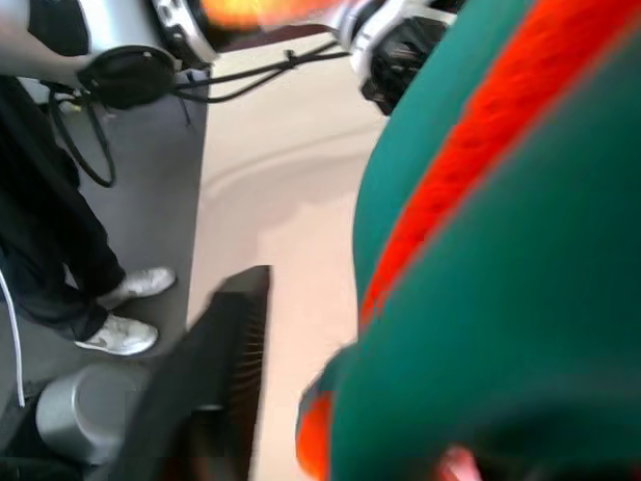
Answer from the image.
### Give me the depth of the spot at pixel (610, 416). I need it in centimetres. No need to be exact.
About 6 cm.

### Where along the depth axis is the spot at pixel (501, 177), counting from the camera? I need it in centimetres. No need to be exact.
About 6 cm.

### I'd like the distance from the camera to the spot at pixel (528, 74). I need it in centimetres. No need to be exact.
About 6 cm.

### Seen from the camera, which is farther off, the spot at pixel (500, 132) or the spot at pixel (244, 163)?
The spot at pixel (244, 163).

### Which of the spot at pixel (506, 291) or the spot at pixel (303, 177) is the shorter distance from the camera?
The spot at pixel (506, 291).

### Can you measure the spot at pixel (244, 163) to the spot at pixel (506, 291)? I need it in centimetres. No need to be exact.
About 38 cm.

